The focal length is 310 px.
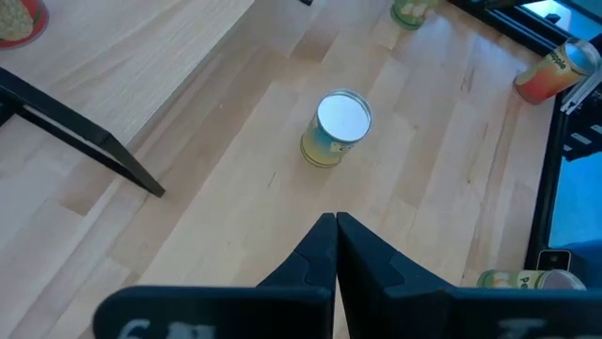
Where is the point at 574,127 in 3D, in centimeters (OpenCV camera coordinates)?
(62.7, -10.4, 69.8)

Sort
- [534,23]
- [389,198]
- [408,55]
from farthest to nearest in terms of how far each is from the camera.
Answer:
1. [534,23]
2. [408,55]
3. [389,198]

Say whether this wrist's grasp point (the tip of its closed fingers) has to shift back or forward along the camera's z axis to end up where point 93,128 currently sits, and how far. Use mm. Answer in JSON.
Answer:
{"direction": "forward", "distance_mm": 101}

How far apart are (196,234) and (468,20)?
642mm

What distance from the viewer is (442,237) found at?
44.4 cm

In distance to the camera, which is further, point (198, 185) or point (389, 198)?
point (389, 198)

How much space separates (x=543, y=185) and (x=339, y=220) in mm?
575

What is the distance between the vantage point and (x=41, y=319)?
0.318 meters

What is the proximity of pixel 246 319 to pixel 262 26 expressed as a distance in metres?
0.525

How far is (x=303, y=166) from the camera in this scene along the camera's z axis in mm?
433

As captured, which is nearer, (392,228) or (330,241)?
(330,241)

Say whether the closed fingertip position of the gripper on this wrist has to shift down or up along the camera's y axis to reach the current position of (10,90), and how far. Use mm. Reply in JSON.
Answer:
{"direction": "up", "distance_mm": 75}

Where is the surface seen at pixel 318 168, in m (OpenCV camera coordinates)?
(0.021, -0.006, 0.437)

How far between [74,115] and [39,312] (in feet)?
0.810

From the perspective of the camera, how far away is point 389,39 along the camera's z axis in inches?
21.35

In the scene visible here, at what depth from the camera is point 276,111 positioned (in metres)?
0.450

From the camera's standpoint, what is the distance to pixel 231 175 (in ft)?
1.337

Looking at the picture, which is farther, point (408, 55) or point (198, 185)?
point (408, 55)

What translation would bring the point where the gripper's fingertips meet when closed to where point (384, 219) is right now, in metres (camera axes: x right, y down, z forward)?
(0.104, 0.048, 0.324)

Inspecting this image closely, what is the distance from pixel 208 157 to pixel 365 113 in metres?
0.213

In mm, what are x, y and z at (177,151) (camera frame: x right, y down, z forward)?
(-167, -28, 402)

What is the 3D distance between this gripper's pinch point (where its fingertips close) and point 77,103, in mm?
252

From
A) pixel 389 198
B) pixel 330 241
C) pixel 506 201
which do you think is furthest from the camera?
pixel 506 201

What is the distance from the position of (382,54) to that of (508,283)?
1.299 feet

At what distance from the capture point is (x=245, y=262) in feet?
1.239

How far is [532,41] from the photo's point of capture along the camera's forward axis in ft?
1.980

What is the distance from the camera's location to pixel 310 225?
1.342ft
